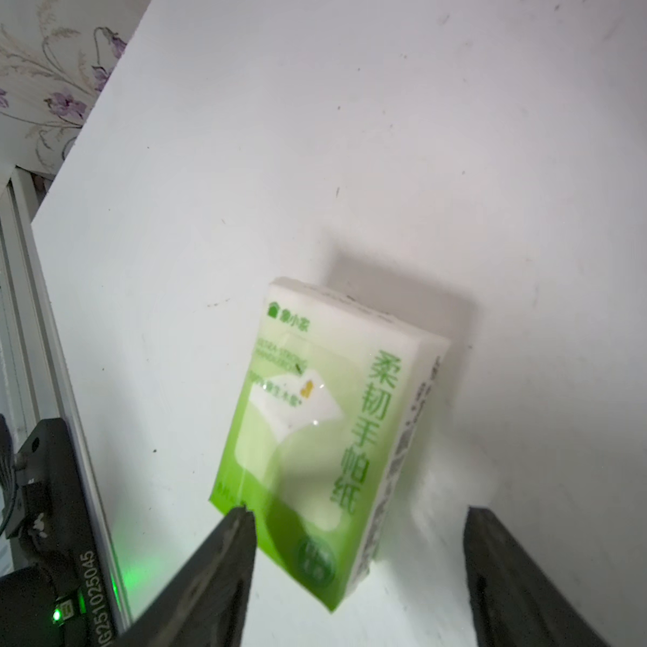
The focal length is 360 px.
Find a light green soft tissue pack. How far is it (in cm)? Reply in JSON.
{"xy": [344, 369], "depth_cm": 9.1}
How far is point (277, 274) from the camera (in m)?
0.142
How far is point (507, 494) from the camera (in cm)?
9.6
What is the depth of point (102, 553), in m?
0.184
